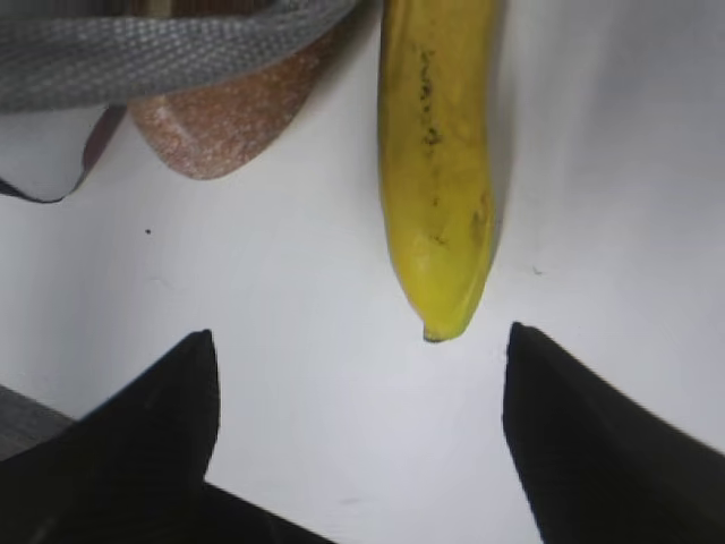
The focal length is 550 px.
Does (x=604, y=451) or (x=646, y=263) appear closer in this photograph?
(x=604, y=451)

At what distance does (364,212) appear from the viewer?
237 millimetres

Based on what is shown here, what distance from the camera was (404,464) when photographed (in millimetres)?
254

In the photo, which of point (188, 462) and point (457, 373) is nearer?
point (188, 462)

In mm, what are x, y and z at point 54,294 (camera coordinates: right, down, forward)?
(-163, 23, 295)

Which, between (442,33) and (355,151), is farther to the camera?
(355,151)

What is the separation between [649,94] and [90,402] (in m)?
0.303

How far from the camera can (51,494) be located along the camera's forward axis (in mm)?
65

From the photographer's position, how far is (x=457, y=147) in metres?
0.181

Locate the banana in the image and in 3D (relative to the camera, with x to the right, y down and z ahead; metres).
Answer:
[436, 159], at (0.023, -0.030, 0.182)

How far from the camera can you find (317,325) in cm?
25.4

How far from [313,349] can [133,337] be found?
9.9cm

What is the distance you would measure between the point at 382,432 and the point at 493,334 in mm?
70

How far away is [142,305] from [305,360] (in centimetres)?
9.0

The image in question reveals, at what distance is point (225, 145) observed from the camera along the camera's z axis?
0.659ft

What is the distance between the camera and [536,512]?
4.12 inches

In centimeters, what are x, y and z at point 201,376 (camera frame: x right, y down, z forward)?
(-3.1, 2.4, 10.7)

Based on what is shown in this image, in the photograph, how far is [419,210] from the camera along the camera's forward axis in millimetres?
186
